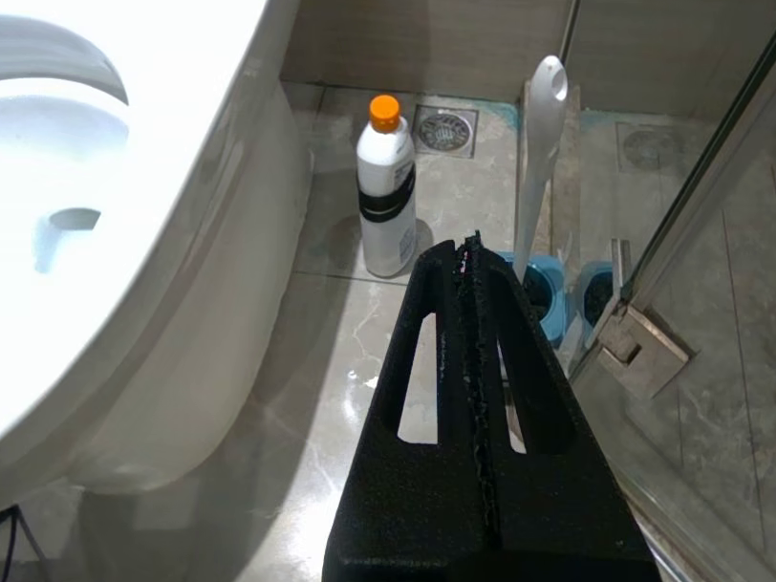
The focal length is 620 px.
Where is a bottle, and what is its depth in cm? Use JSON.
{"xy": [386, 146], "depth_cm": 64.4}
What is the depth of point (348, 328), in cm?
79.8
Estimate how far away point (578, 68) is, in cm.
85.0
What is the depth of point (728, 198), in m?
0.315
